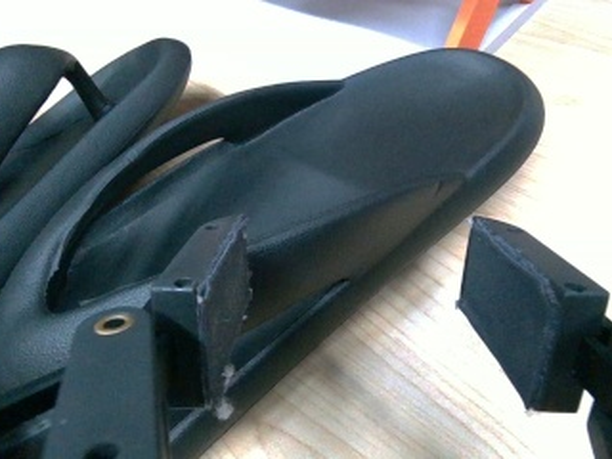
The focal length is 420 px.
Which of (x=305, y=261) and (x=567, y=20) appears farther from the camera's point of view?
(x=567, y=20)

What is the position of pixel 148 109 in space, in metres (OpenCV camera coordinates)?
(-0.073, -0.055, 0.192)

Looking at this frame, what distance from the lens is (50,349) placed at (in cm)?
10.1

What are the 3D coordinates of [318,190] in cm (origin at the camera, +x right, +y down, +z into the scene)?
(0.5, -1.7, 17.7)

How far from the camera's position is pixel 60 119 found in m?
0.23

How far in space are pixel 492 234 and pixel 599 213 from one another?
0.414 feet

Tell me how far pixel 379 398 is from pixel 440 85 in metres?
0.15

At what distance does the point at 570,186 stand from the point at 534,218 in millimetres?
28

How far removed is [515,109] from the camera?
0.18m

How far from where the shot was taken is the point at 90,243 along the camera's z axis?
0.550 ft

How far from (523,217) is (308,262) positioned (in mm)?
116

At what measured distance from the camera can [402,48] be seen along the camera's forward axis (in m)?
0.25

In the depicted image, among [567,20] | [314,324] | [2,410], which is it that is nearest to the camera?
[2,410]

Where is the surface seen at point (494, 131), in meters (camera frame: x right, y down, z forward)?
(0.083, -0.043, 0.181)

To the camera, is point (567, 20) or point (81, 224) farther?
point (567, 20)

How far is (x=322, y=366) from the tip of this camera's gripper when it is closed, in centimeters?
6.3

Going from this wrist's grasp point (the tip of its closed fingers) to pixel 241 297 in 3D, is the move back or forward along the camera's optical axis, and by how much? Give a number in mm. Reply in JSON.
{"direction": "back", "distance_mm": 18}

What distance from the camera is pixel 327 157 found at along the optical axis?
187 millimetres

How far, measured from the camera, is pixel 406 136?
188mm

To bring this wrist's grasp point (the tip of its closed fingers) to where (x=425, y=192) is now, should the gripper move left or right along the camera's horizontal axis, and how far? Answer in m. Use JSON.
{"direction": "right", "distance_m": 0.031}

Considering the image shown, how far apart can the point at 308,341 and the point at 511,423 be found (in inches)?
2.89

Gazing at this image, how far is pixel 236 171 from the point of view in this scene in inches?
7.46

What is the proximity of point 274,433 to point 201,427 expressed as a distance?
0.04 m

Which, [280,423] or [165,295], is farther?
[280,423]

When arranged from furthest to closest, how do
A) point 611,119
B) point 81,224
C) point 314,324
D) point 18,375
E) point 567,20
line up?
point 567,20
point 611,119
point 81,224
point 314,324
point 18,375

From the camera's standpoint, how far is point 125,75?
232 millimetres

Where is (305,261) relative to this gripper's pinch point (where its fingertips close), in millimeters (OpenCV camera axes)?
(-11, 3, 8)
